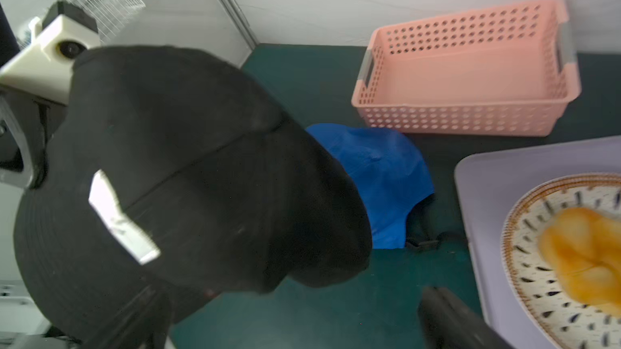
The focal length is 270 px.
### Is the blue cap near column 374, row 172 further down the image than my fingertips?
No.

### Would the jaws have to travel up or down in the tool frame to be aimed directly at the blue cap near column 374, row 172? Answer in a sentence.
Shift down.

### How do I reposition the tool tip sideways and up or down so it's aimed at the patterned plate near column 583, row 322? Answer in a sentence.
That's 30.1 cm right and 18.8 cm down.

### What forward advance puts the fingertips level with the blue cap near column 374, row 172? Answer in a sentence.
I'd say 27.1 cm.

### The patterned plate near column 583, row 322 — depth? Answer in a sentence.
Its depth is about 28.0 cm.

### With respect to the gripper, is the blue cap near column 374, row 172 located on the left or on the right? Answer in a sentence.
Pretty sure it's right.

